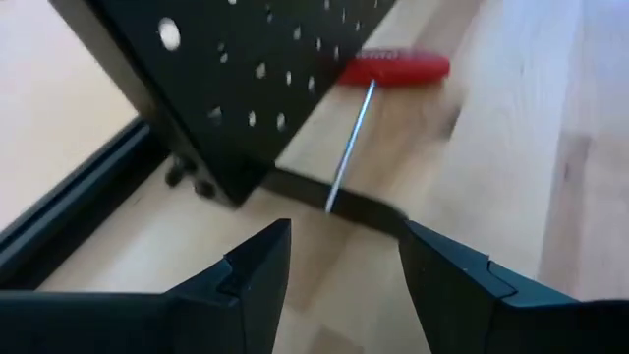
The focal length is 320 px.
<question>depth of point [211, 78]
Give it in cm. Roughly is fine.</question>
<answer>10 cm.</answer>
<question>What distance separates the red-handled screwdriver at [394, 68] from the camera? Give it in cm. Roughly is fine.</question>
<answer>19 cm.</answer>
<question>distance from camera to point [399, 119]? Give it in cm. Roughly is fine.</question>
<answer>19 cm.</answer>
<question>depth of point [466, 230]
Give it in cm. Roughly is fine.</question>
<answer>13 cm.</answer>
<question>Measure how far point [566, 195] and the red-handled screwdriver at [394, 68] are from each other. Give it in cm. Roughly is fine.</question>
<answer>11 cm.</answer>
<question>What's the distance from my viewpoint to point [577, 173]? Give it in cm. Roughly is fine.</question>
<answer>14 cm.</answer>
<question>What is the depth value of point [566, 195]? Give it in cm. Roughly is fine.</question>
<answer>13 cm.</answer>
<question>how far apart point [466, 230] and point [211, 78]
Give it in cm. Roughly is fine.</question>
<answer>11 cm.</answer>
